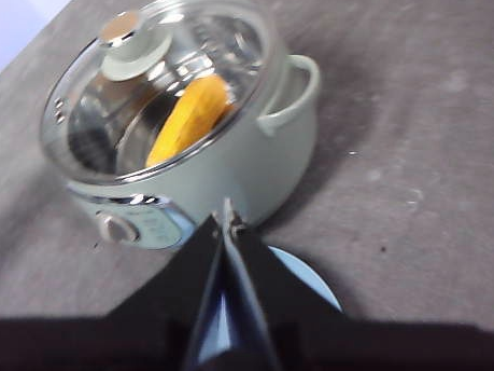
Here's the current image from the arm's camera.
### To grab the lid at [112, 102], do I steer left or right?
left

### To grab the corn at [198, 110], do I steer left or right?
left

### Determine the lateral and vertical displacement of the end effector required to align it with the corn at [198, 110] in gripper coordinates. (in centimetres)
2.5 centimetres left; 7.9 centimetres down

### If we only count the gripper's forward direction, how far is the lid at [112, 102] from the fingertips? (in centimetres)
37.2 centimetres

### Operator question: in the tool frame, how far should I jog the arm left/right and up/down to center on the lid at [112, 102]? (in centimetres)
11.7 centimetres left; 8.5 centimetres down

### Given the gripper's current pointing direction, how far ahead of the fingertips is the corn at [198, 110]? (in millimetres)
330 millimetres

